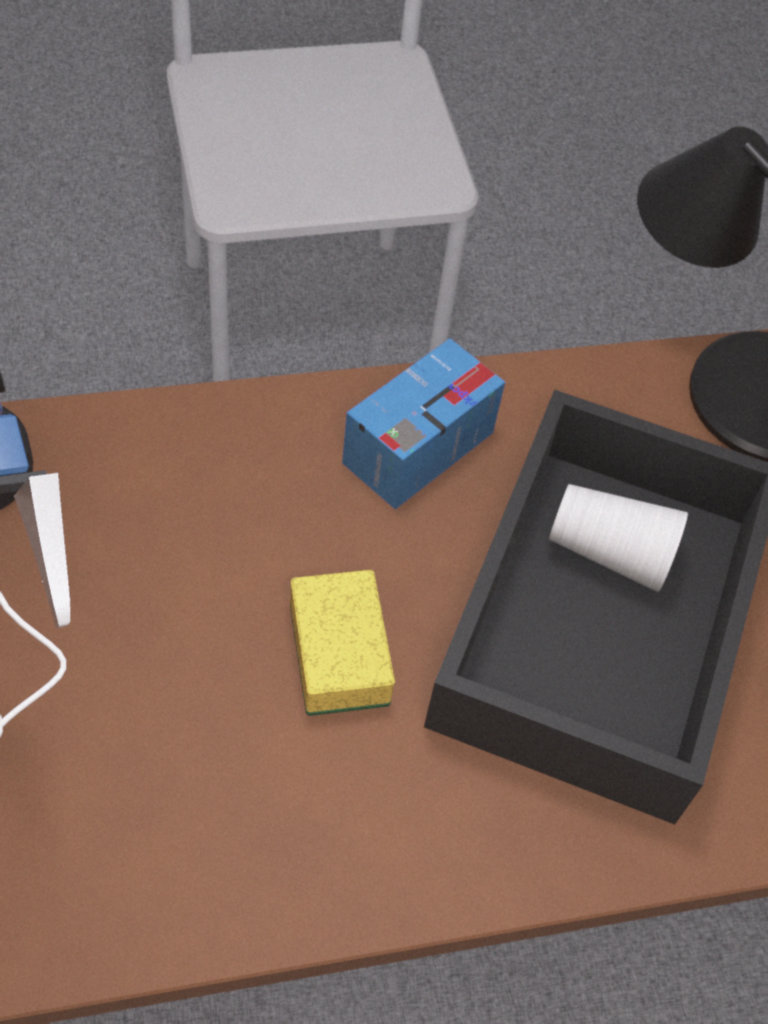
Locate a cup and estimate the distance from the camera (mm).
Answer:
[620,533], 1044 mm

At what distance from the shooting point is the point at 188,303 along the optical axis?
246.6 centimetres

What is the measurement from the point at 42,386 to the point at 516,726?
1.594 m

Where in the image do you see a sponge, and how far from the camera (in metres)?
(341, 643), 0.993 metres

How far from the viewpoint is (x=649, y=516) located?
104.7cm

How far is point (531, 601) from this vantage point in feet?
3.513

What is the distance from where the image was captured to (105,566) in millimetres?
1061

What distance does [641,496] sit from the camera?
114.0 cm

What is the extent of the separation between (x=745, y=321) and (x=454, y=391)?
1615 millimetres

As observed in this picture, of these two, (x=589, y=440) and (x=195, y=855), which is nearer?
(x=195, y=855)

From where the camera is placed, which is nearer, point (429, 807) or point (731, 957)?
point (429, 807)

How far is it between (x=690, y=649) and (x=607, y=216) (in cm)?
179.9

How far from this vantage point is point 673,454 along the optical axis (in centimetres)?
109.6

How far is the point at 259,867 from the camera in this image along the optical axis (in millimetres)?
931

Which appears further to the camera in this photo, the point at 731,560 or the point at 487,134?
the point at 487,134

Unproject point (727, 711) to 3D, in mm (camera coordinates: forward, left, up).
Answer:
(1032, -270, -157)

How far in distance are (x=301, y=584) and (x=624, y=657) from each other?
265 mm

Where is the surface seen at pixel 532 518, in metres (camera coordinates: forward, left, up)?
(1.118, -0.127, -0.006)

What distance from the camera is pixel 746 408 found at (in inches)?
46.73
